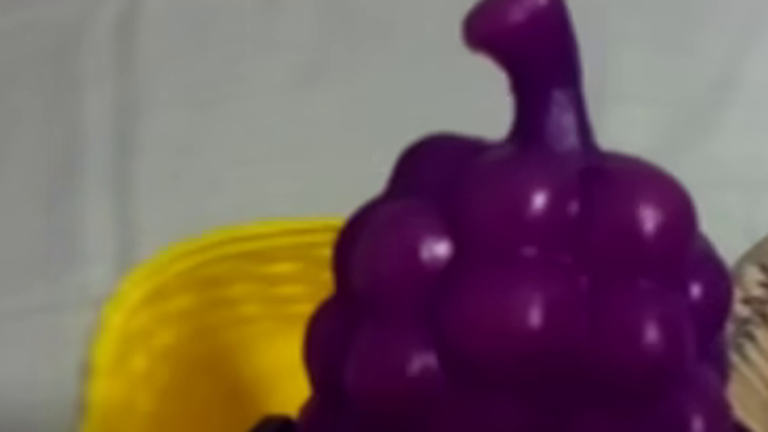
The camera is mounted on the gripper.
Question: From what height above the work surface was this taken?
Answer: approx. 16.4 in

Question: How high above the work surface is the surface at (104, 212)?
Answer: approx. 0.0 in

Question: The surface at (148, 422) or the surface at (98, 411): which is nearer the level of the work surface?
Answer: the surface at (148, 422)

